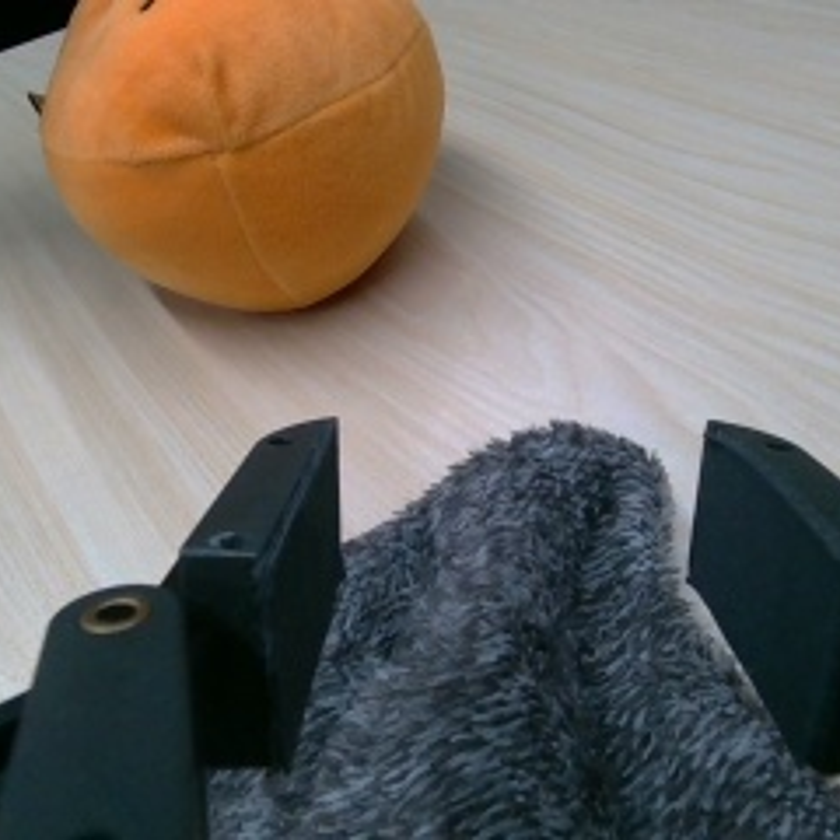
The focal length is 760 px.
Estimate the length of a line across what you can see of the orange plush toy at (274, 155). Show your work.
True span ≈ 11.3 cm
Edges: (47, 155), (432, 155)
Span in the image = 432 − 47 = 385 px
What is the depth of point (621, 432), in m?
0.21
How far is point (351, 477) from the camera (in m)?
0.21
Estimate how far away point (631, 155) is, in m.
0.31
